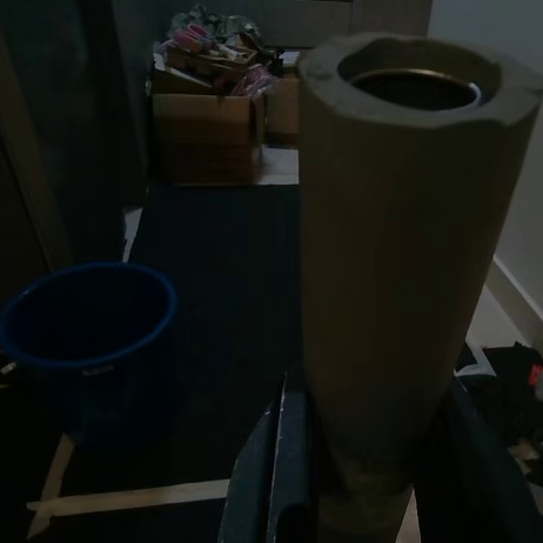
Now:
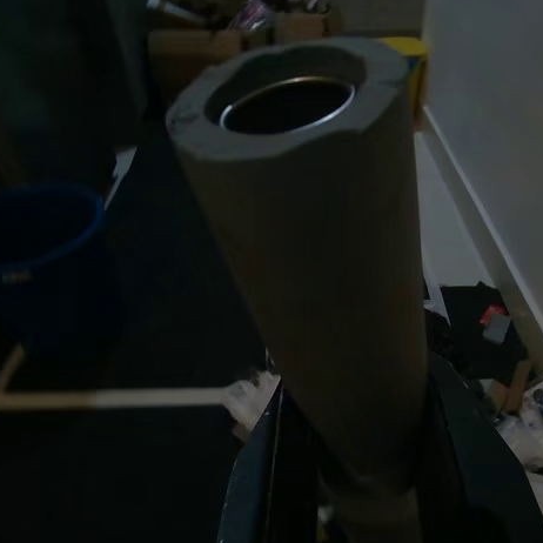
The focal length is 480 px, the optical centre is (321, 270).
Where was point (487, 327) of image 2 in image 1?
[537, 388]
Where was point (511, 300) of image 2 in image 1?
out of view
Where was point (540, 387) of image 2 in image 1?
out of view
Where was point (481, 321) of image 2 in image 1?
[530, 382]
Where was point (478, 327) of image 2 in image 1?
[530, 389]
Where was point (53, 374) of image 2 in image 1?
[113, 468]
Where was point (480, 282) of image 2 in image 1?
[516, 343]
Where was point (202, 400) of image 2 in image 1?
hidden
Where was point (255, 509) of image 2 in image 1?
on the gripper
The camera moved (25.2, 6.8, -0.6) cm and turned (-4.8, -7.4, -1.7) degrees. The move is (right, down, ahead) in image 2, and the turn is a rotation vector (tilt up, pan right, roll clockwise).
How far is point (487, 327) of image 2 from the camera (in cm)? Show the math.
In image 1: (537, 388)
Lens distortion: small
With the camera's turn undone = (537, 388) rotated by (4.8, 7.4, 1.7) degrees = (608, 360)
Shift in x = 608 - 487 = 121 px
Pixels from centre = 608 - 321 = 287 px
Depth = (focal length · move right - pixels from centre · move ahead) / shift = (480 · 25.2 - 287 · (-0.6)) / 121 = (12096 - (-172.2)) / 121 = 12268.2 / 121 = 101.4 cm
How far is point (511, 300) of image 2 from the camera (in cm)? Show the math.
In image 1: out of view, so can't triangulate
Estimated depth ≈ 102.5 cm
